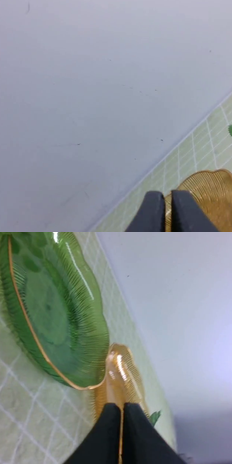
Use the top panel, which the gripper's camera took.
Q: does pixel [1, 185] exceed 200 cm in distance from the camera
[A] No
[B] Yes
A: A
Q: I'm trying to tell which is farther from the camera, pixel [177, 199] or pixel [126, 96].
[A] pixel [126, 96]
[B] pixel [177, 199]
A: A
Q: From where this photo was taken, how far away is pixel [48, 137]?
[A] 85 cm
[B] 45 cm
A: A
Q: how far is it pixel [177, 199] to pixel [1, 185]
[A] 241 cm
[B] 89 cm
[C] 398 cm
[D] 146 cm
A: B
Q: distance from camera to pixel [61, 99]?
[A] 41 cm
[B] 21 cm
[C] 11 cm
[D] 80 cm
A: D
Q: Range to pixel [123, 222]?
[A] 149 cm
[B] 296 cm
[C] 586 cm
[D] 75 cm
A: D
Q: From pixel [126, 96], how far is pixel [123, 222]?
[A] 92 cm
[B] 51 cm
[C] 16 cm
[D] 29 cm
A: D
